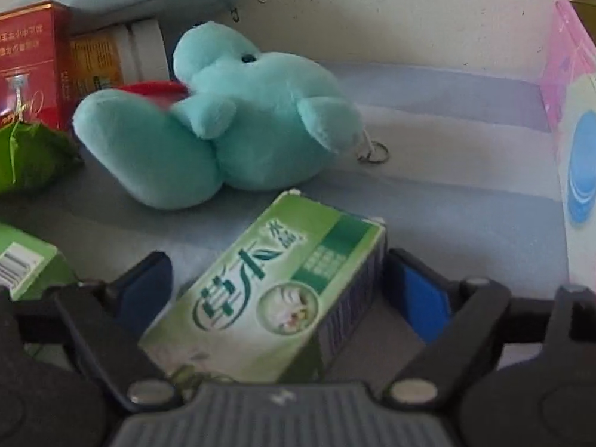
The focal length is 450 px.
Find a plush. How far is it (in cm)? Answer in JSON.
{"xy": [259, 121], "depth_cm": 15.5}
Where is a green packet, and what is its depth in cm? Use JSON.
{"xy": [17, 156], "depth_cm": 15.2}
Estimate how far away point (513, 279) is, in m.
0.148
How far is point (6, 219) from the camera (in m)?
0.198
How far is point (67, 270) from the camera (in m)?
0.150
